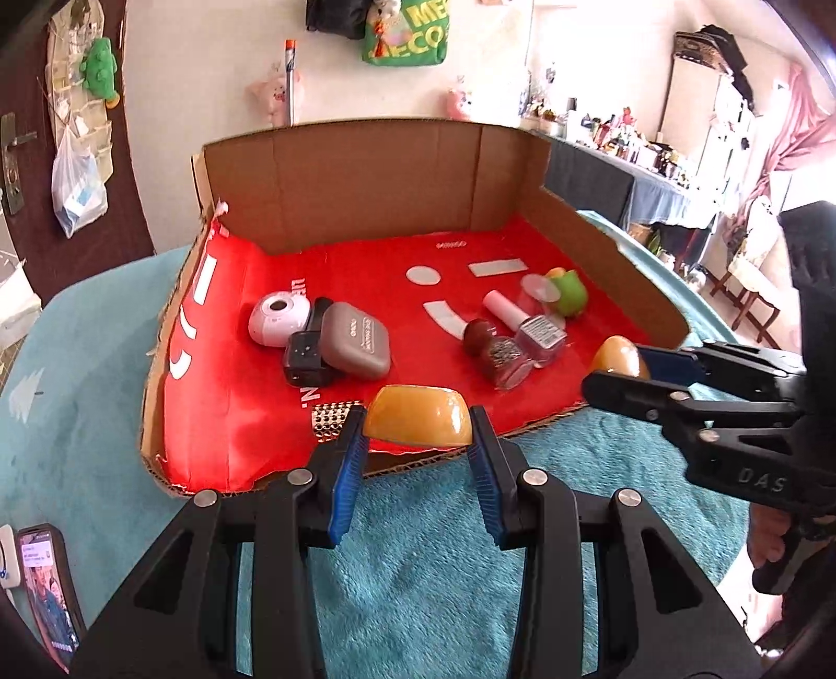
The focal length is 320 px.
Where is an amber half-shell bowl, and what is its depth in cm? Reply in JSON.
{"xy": [418, 420], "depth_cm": 9.5}
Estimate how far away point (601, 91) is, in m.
1.24
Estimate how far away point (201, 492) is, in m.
0.06
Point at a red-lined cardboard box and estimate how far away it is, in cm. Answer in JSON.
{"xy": [366, 167], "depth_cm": 29.0}
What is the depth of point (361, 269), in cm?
30.8
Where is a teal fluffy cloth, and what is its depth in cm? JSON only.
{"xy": [418, 574], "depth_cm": 13.2}
